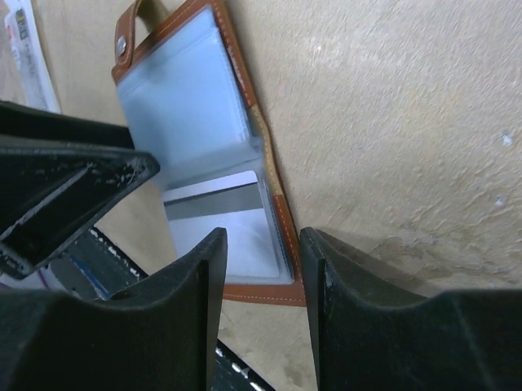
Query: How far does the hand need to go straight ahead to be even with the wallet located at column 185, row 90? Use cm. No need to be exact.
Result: About 6 centimeters along the axis.
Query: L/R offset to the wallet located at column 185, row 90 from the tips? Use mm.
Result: Just about 40 millimeters left.
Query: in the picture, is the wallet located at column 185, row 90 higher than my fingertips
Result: Yes.
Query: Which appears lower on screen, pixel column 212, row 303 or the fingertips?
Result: Pixel column 212, row 303 is lower in the image.
